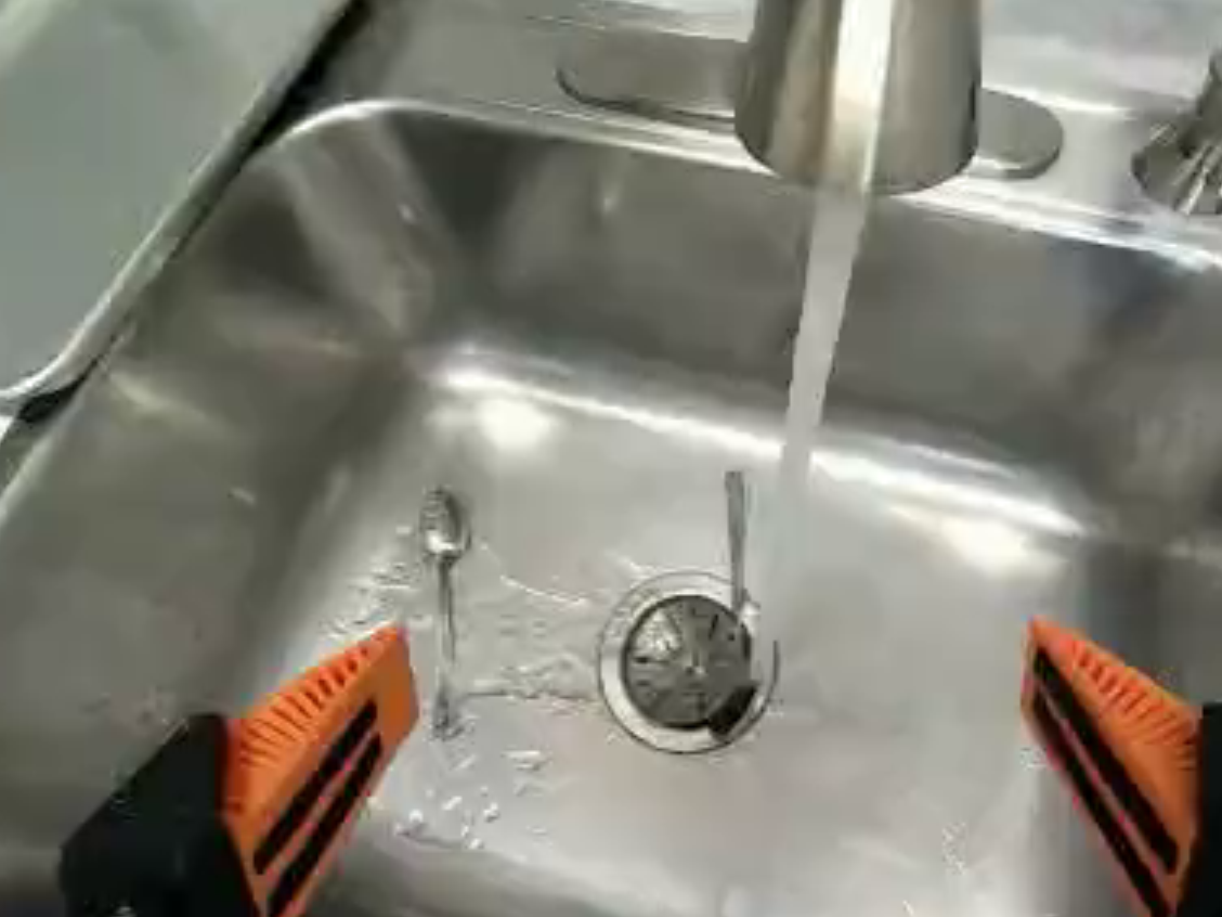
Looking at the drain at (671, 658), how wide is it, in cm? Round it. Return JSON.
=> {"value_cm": 10}
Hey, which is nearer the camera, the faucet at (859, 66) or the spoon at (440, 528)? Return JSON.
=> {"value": "faucet"}
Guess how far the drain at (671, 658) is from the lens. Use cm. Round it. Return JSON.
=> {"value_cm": 50}
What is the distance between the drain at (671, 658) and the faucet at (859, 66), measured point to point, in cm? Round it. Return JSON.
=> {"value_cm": 41}
